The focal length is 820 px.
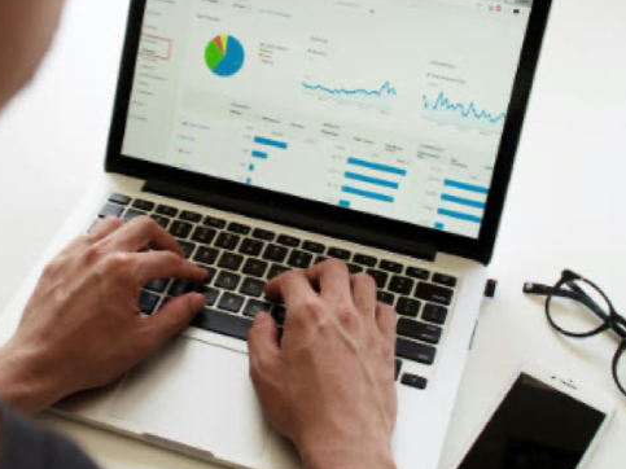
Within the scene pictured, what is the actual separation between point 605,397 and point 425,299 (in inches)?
7.5

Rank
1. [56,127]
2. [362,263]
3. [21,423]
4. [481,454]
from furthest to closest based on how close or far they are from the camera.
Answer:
[56,127] > [362,263] > [481,454] > [21,423]

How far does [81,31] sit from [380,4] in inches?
21.9

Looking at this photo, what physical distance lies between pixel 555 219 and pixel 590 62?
0.32 metres

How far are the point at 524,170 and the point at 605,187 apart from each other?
0.32 feet

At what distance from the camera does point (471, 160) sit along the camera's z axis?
0.85m

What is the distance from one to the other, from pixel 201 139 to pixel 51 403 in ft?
1.12

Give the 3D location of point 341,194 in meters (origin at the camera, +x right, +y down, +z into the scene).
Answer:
(0.03, -0.04, 0.89)

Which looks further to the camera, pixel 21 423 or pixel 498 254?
pixel 498 254

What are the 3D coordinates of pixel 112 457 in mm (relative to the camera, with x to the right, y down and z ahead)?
(-174, 194, 704)

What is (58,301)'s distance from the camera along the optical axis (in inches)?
29.8

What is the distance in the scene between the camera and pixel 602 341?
0.84 meters

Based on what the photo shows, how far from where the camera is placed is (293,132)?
879 mm

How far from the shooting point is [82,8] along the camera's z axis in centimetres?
124

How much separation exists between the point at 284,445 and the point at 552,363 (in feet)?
0.96

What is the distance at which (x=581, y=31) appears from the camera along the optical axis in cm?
122

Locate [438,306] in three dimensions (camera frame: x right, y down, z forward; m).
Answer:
(0.13, 0.07, 0.83)

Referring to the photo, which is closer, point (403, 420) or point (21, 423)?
point (21, 423)

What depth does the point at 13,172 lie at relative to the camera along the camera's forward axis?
3.26 ft

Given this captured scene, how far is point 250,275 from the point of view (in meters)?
0.85

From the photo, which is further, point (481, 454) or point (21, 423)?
point (481, 454)

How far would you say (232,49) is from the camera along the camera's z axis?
2.88 ft

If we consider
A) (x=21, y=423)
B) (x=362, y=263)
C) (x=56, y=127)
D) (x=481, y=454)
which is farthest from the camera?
(x=56, y=127)
